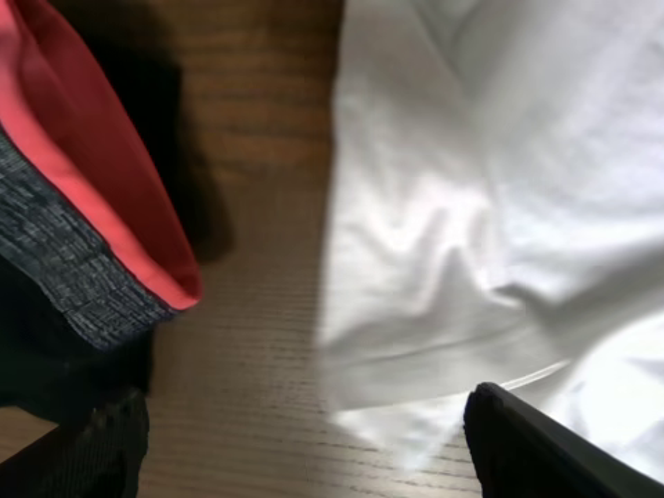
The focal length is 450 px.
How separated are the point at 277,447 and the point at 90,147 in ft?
0.56

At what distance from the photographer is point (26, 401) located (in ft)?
0.65

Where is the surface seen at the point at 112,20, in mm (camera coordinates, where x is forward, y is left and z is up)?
(213, 107, 112)

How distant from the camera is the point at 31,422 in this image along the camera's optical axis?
25.0cm

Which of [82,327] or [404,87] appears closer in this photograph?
[82,327]

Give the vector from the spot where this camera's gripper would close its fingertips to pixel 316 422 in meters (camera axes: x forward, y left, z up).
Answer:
(0.134, 0.002, -0.055)

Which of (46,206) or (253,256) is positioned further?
(253,256)

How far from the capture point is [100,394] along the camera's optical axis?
0.21 m

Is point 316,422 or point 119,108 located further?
point 316,422

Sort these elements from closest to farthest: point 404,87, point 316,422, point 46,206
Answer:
point 46,206, point 404,87, point 316,422

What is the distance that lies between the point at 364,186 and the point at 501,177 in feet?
0.20

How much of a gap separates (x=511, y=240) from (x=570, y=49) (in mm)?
83

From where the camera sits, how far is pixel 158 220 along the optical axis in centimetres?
18.3

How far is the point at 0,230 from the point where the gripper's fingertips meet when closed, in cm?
12.3

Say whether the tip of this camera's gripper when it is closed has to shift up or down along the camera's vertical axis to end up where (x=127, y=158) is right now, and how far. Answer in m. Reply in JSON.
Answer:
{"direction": "up", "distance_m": 0.070}

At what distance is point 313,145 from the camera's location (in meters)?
0.21

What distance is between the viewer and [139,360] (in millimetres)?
228

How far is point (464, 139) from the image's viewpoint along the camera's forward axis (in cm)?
20.2

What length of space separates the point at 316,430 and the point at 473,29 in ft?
0.67

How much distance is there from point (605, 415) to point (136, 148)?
0.782ft

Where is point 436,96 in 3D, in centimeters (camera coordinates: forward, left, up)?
(20.1, -4.6, 6.8)

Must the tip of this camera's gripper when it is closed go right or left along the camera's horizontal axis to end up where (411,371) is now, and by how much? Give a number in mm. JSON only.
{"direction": "right", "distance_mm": 44}

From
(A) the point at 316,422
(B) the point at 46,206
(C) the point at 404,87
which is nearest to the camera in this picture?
(B) the point at 46,206

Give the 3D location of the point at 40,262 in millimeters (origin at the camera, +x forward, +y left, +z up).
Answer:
(156, 106, -5)

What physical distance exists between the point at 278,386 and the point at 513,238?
0.13 m

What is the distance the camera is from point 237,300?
225 millimetres

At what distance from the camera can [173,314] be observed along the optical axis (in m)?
0.18
